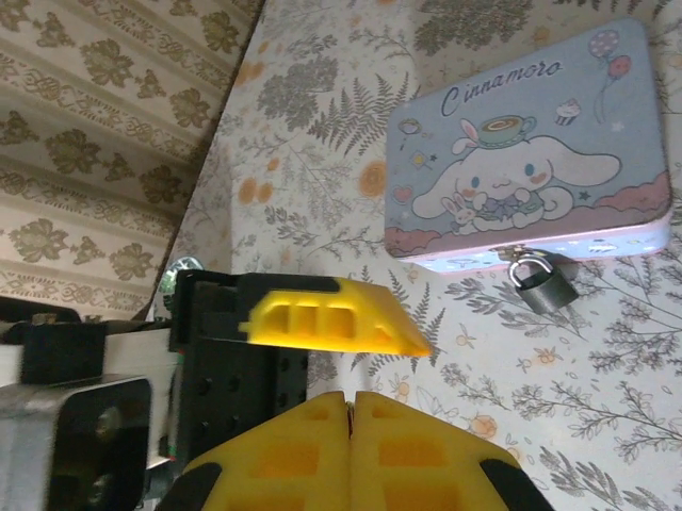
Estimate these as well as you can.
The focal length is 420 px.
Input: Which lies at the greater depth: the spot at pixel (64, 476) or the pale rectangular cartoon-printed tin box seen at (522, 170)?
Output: The farther one is the pale rectangular cartoon-printed tin box seen at (522, 170).
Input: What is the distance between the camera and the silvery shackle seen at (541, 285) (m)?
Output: Depth: 0.278 metres.
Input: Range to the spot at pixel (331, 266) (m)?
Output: About 0.443 metres.
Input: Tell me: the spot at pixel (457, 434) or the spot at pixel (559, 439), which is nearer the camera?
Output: Should be the spot at pixel (457, 434).
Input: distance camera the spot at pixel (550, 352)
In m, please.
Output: 0.292 metres.
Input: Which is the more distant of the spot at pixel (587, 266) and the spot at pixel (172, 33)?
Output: The farther one is the spot at pixel (172, 33).
